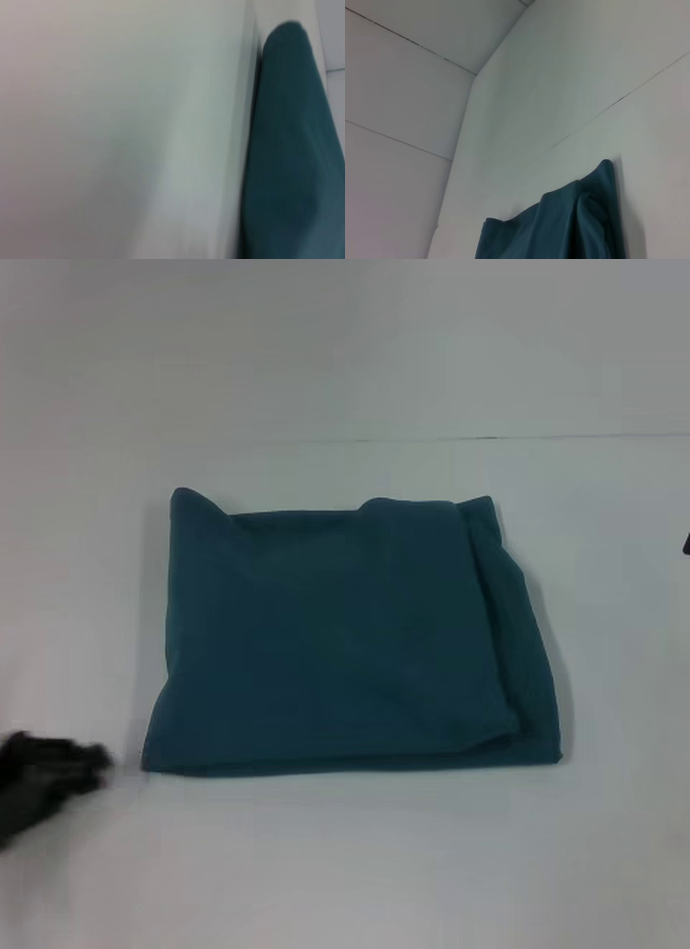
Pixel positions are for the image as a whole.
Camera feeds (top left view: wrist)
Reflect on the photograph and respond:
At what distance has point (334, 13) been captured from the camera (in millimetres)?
964

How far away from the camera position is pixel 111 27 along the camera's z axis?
12.5cm

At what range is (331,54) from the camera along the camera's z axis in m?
1.086

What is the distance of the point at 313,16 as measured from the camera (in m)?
0.864

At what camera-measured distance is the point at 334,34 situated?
1022mm

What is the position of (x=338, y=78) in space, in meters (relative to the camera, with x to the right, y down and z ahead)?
(0.582, -0.181, 1.140)

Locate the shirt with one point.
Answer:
(294, 157)

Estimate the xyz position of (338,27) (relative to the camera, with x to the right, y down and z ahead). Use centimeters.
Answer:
(51.1, -31.5, 100.0)

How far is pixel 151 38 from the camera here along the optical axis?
15.1 cm

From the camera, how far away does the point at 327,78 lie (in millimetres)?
1154

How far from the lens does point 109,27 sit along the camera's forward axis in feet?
0.405
